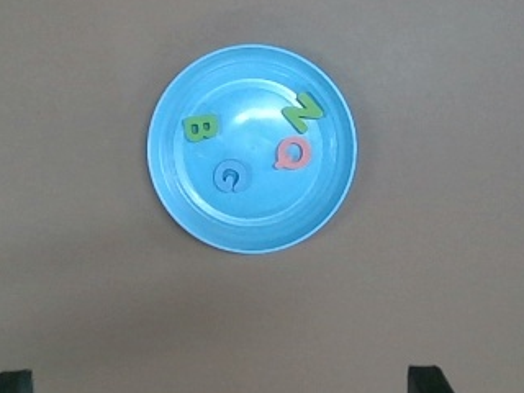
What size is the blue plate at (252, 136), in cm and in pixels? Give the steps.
Actual size: about 19.7 cm
Opposite edges: (148, 149), (356, 149)
Size in pixels = 356 - 148 = 208 px
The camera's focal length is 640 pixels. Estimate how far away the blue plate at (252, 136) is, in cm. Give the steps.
Distance from the camera = focal length * actual size / size in pixels = 640 * 19.7 / 208 = 60.6 cm
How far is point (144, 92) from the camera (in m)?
0.623
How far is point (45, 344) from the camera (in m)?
0.624
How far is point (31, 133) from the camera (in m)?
0.622
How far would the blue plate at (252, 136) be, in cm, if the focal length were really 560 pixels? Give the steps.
Distance from the camera = focal length * actual size / size in pixels = 560 * 19.7 / 208 = 53.0 cm
